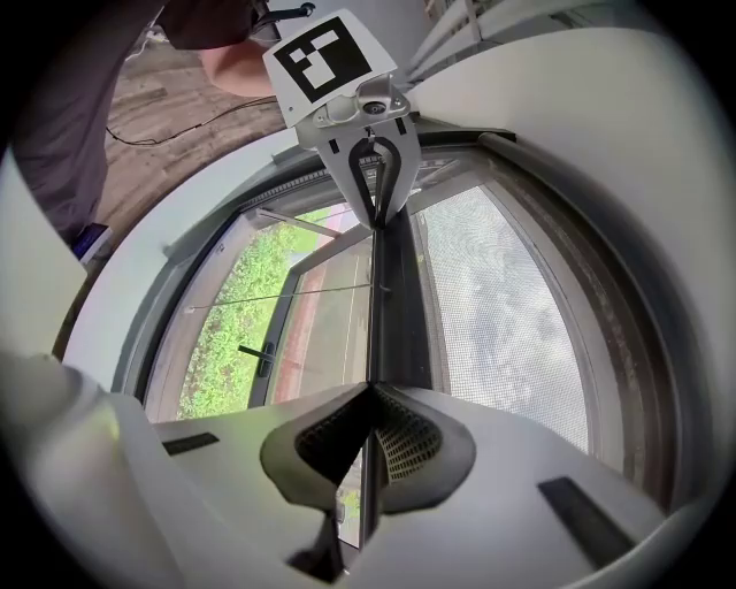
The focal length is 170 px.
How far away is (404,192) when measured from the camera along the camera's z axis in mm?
155

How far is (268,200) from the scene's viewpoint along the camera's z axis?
0.451 m

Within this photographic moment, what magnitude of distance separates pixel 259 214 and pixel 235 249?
0.465 ft

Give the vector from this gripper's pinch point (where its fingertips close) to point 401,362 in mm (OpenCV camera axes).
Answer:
(28, -9, 6)

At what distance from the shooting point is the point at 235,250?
1.568ft

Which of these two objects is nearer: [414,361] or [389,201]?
[414,361]

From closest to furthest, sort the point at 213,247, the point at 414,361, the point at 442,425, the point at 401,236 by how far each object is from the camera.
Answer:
1. the point at 442,425
2. the point at 414,361
3. the point at 401,236
4. the point at 213,247

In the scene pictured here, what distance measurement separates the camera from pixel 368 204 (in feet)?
0.538

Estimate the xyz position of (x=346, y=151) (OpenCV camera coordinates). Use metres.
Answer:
(-0.023, -0.135, 0.131)

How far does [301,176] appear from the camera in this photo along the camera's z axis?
0.402 meters

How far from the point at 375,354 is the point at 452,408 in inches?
2.59

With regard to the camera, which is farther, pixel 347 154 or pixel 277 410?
pixel 347 154

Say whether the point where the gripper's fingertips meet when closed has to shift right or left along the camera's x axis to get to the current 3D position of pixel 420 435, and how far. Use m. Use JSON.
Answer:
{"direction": "right", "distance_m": 0.027}

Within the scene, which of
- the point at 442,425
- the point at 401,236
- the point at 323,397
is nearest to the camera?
the point at 442,425

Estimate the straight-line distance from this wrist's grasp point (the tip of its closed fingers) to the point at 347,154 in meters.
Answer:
0.188

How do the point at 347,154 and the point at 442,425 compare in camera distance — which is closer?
the point at 442,425

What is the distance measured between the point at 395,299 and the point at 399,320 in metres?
0.017

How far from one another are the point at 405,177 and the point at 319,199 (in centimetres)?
42.6

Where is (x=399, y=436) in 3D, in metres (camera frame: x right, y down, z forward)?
(0.014, 0.068, 0.071)

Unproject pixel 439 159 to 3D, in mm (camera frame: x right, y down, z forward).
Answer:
(163, -330, 333)

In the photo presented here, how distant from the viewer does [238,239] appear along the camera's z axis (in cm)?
48.5

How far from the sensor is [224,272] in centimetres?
44.5

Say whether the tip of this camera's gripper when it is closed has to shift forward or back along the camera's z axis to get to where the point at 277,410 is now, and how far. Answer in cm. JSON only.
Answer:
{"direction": "back", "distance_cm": 4.8}

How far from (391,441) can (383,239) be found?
162 mm

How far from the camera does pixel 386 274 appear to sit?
145 millimetres

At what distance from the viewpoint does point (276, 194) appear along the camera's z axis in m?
0.438

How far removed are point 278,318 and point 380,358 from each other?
595 millimetres
